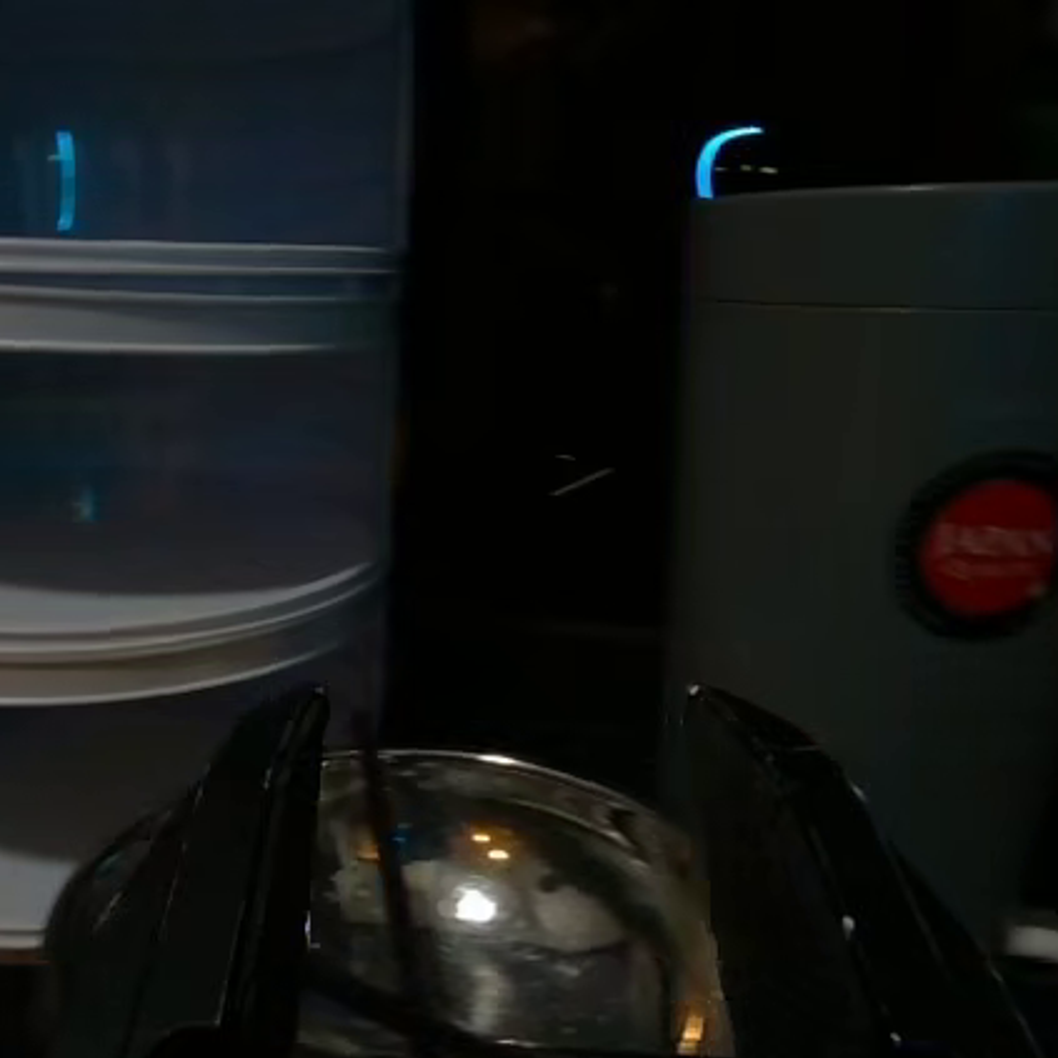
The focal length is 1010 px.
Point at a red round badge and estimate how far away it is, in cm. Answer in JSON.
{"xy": [994, 539], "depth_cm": 24.7}
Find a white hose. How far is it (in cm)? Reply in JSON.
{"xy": [1039, 944], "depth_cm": 35.2}
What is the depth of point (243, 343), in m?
0.287
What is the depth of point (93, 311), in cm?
26.0
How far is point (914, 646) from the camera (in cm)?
26.0
